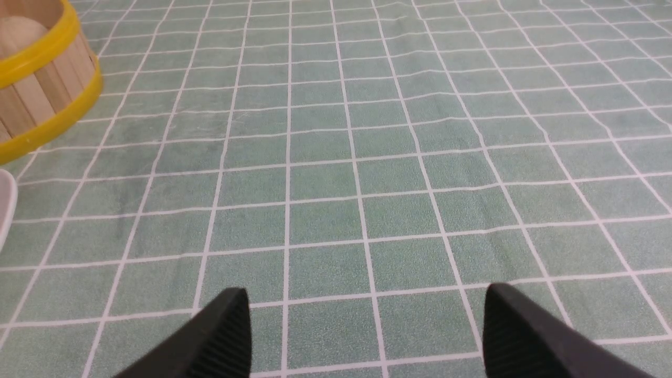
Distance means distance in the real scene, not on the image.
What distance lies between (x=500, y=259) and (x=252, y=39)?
1.174 ft

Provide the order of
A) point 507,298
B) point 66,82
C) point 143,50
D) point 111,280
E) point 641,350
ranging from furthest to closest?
1. point 143,50
2. point 66,82
3. point 111,280
4. point 641,350
5. point 507,298

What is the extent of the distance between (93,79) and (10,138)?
9.4 cm

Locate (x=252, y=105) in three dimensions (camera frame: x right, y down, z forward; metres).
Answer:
(-0.080, -0.080, 0.410)

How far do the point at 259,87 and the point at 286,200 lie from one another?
0.510 feet

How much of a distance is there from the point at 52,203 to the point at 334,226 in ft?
0.634

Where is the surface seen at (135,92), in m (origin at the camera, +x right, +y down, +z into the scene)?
(-0.189, -0.095, 0.431)

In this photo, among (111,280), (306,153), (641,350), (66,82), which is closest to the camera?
(641,350)

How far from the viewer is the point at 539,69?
439mm

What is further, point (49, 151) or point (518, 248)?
point (49, 151)

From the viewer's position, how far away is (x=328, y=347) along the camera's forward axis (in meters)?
0.239

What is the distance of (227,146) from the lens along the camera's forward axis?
366 mm

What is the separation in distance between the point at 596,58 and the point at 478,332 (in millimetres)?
333

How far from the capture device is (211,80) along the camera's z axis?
1.453ft

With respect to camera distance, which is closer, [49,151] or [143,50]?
[49,151]

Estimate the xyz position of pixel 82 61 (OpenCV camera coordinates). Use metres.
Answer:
(-0.222, -0.115, 0.404)

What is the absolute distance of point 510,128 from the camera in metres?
0.370

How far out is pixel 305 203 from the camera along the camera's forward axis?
0.317 meters

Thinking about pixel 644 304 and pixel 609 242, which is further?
pixel 609 242

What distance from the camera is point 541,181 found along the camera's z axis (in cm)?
32.5

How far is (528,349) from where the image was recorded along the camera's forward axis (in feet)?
0.302

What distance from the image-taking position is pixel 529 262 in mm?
274

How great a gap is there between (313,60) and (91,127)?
0.206 meters
